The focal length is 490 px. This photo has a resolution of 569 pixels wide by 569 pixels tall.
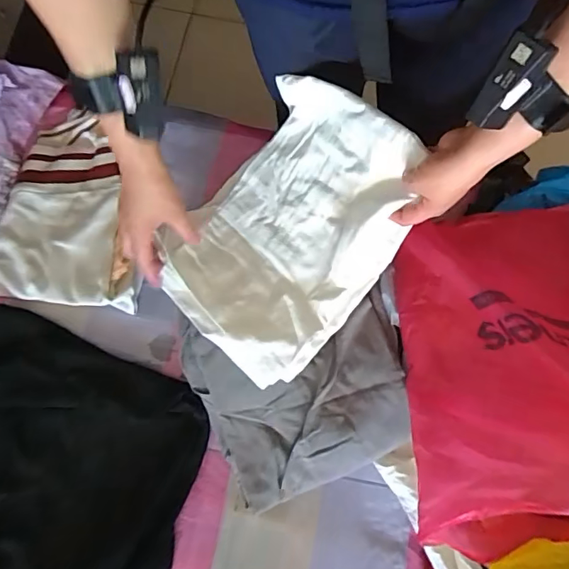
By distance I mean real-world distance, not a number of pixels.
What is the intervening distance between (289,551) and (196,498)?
0.139 meters

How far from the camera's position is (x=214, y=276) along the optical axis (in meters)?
0.640

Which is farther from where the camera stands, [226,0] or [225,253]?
[226,0]

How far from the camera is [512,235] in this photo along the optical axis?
62.1cm

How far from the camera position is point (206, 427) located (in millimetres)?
694

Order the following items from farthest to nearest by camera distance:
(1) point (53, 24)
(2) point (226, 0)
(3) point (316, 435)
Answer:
(2) point (226, 0) > (3) point (316, 435) > (1) point (53, 24)

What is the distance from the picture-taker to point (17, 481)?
2.253ft

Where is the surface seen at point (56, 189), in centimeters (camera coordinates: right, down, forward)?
(-34.7, -15.3, 79.4)

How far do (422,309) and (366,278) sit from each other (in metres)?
0.084

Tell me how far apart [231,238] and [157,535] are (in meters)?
0.391

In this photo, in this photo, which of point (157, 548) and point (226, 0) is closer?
point (157, 548)

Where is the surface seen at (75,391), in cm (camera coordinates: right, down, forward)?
(-27.9, 14.1, 70.9)

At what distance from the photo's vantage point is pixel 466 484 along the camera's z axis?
1.429 ft

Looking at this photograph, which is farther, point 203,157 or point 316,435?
point 203,157

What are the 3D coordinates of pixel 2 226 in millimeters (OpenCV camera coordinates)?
(-408, -91, 762)

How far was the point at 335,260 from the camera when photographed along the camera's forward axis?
58.3 centimetres

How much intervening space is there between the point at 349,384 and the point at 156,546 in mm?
317

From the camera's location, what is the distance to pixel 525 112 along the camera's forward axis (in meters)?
0.366

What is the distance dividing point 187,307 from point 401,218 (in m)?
0.291

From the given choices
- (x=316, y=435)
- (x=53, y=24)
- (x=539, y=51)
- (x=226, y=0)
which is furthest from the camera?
(x=226, y=0)

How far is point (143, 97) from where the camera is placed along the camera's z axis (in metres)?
0.404

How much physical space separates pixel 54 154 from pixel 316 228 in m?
0.447

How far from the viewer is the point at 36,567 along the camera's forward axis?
26.11 inches
